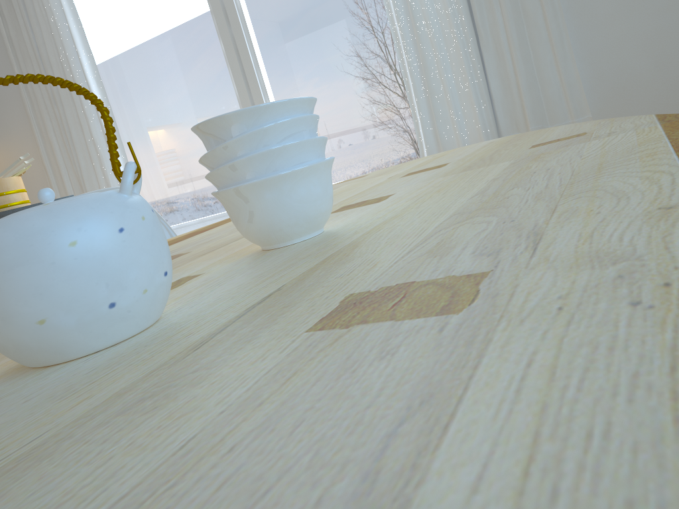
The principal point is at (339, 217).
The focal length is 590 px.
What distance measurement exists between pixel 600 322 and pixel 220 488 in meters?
0.15

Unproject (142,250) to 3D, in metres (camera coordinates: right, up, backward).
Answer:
(-0.14, -0.02, -0.42)

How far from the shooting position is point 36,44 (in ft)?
12.5

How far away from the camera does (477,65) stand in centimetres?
259

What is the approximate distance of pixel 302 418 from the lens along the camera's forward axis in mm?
212

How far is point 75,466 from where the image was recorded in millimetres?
230

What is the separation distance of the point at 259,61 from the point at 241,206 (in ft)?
9.23

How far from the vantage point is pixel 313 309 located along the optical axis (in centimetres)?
36

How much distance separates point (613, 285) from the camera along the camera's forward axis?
253 millimetres

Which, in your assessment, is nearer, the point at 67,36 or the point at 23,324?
the point at 23,324

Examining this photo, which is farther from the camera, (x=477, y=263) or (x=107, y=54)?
(x=107, y=54)

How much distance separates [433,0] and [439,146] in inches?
25.9

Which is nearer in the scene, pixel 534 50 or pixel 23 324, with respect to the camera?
pixel 23 324

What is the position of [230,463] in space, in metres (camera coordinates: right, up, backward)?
(-0.04, -0.08, -0.19)

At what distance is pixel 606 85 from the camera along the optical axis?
98.5 inches

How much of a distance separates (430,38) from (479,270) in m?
2.51

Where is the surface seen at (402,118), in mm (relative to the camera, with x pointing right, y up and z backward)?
(323, 507, -3021)

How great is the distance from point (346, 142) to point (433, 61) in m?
0.70

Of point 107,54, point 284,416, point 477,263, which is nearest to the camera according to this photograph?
point 284,416

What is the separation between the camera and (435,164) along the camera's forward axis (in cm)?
124

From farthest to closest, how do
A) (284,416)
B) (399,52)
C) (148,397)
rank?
(399,52) > (148,397) > (284,416)

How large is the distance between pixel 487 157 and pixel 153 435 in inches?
35.6

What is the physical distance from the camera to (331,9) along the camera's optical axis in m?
3.05
